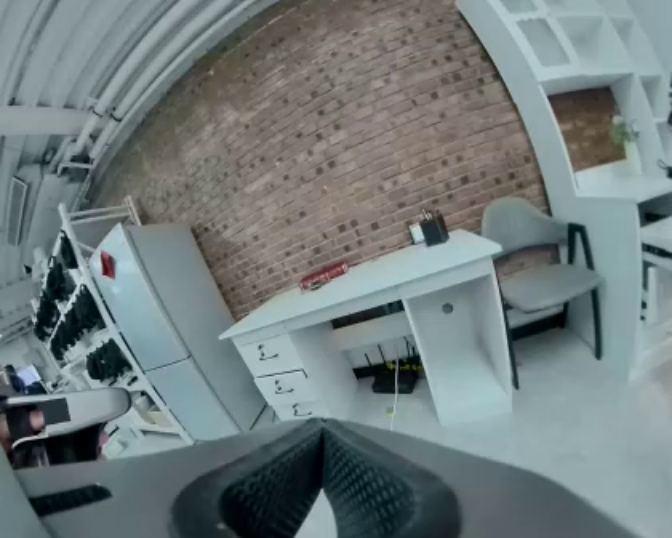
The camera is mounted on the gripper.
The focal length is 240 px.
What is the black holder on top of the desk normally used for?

It is normally used to keep pens and similar items upright and within reach.

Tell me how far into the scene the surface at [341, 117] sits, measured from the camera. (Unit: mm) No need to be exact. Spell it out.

One thousand two hundred thirty-six millimetres

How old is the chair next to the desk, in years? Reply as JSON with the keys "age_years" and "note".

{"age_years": null, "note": "The chair's age can't be told from the photo."}

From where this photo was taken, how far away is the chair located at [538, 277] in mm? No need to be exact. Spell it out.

Nine hundred fifty-three millimetres

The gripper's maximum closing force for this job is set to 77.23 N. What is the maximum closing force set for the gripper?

77.23 N

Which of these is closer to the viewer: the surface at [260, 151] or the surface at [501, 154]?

The surface at [501, 154]

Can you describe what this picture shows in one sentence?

A wide-angle view of a room with a brick wall, a white desk with drawers, a grey chair, a tall fridge and white shelving, with a gripper at the bottom edge.

